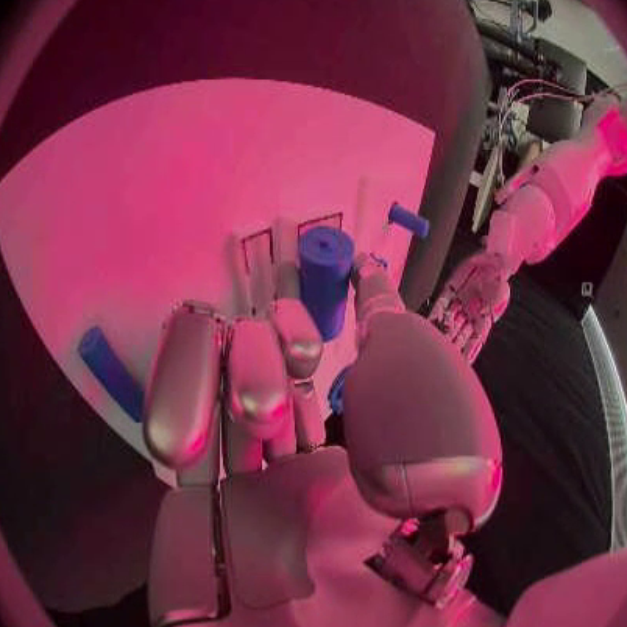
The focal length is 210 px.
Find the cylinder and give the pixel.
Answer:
[325,272]

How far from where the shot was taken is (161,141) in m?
0.070

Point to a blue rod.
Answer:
[109, 373]

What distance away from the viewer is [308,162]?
129 millimetres

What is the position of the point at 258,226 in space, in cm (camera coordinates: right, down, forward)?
(-3.4, -4.3, 12.5)

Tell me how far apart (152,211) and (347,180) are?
0.137 m

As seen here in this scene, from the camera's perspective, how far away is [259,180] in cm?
11.3

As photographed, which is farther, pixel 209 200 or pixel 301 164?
pixel 301 164

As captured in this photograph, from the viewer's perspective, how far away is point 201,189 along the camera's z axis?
0.305 ft

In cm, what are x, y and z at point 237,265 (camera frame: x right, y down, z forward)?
(-4.7, -2.4, 12.6)

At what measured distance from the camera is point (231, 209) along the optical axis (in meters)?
0.109

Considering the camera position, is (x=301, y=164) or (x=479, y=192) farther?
(x=479, y=192)

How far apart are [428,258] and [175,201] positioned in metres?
0.480

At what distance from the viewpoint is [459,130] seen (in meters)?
0.284

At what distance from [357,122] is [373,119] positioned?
0.022m

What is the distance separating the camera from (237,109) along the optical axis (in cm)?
8.7

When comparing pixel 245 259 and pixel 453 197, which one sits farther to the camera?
pixel 453 197

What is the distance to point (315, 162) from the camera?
0.435 ft

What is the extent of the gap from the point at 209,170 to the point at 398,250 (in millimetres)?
256
